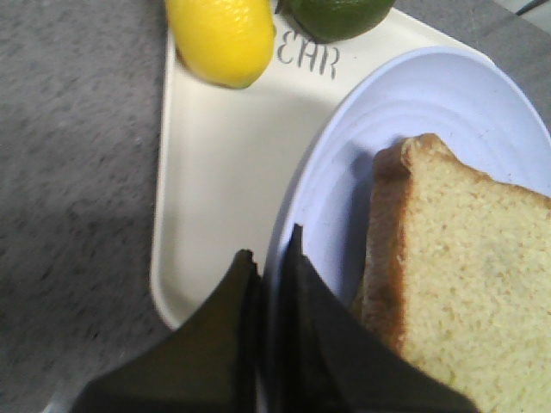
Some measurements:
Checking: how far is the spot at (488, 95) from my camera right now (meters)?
Approximately 0.204 meters.
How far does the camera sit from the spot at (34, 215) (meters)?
It's 0.200 meters away.
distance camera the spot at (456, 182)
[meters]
That's 0.171 meters.
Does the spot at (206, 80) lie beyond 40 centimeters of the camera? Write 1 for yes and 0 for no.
0
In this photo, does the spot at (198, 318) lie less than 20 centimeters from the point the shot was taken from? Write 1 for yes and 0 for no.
1
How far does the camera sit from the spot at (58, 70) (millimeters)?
About 223 millimeters.
